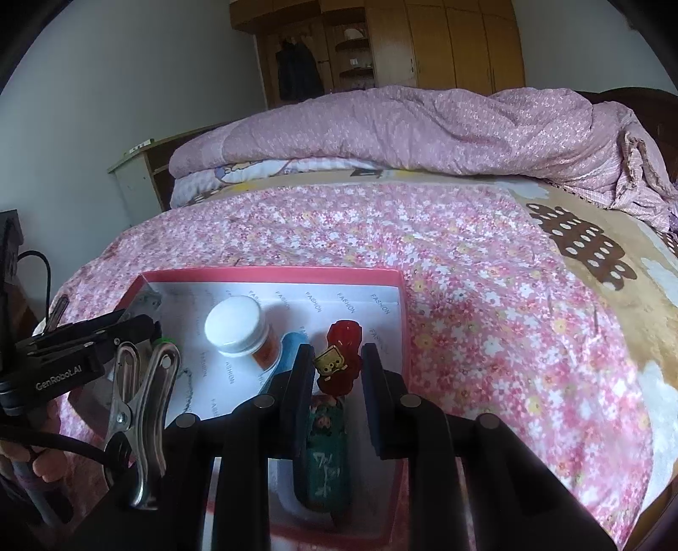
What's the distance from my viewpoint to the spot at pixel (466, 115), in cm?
45.6 cm
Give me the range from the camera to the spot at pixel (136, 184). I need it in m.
1.064 m
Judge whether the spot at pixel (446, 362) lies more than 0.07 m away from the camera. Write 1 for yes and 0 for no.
1
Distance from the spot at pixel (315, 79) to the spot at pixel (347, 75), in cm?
40.6 cm
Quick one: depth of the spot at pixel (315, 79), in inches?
96.9 in
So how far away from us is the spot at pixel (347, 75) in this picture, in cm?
235.5 cm
